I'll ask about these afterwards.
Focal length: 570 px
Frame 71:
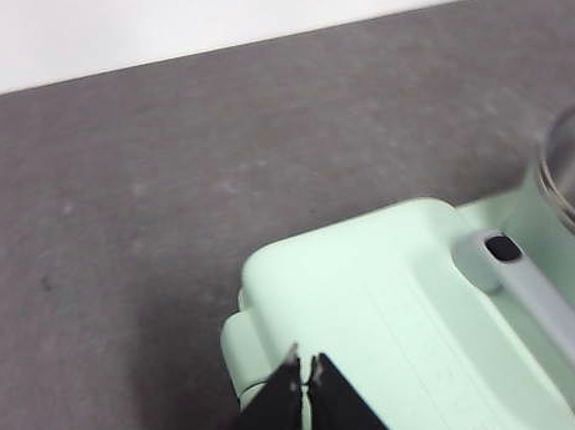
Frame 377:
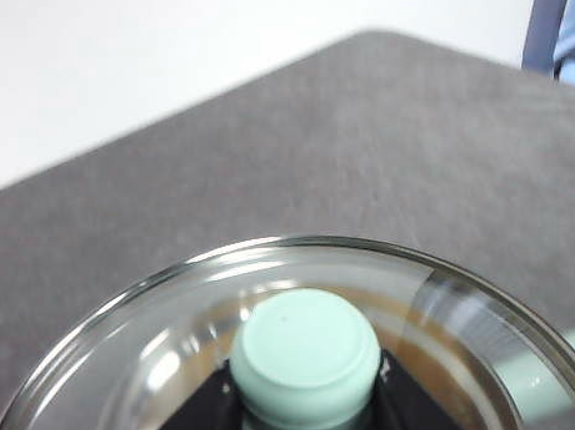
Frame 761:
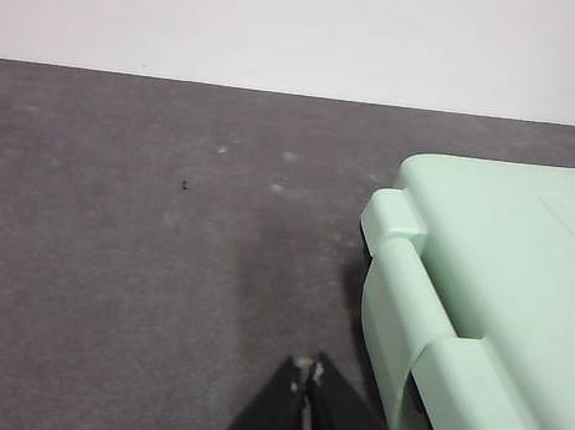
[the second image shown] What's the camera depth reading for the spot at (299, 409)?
approximately 9.4 centimetres
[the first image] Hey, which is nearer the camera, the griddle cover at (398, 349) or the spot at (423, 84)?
the griddle cover at (398, 349)
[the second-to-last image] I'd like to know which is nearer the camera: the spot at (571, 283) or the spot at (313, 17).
the spot at (571, 283)
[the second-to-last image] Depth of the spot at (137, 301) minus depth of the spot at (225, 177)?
approximately -41.8 centimetres
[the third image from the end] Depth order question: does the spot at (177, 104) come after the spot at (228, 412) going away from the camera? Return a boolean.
true
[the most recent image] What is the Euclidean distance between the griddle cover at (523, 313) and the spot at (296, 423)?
approximately 14.9 centimetres
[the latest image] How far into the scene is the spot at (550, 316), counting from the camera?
approximately 21.5 centimetres
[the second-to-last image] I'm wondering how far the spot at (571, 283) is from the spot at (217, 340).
approximately 38.2 centimetres
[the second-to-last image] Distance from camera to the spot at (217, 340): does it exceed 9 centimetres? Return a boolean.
true
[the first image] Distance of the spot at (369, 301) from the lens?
approximately 35.1 centimetres
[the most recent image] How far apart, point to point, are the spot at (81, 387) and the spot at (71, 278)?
approximately 8.7 centimetres
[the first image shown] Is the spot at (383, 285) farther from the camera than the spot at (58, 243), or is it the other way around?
the spot at (58, 243)
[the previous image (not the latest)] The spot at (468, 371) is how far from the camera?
approximately 15.9 centimetres
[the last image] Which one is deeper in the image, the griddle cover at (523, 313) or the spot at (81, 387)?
the spot at (81, 387)
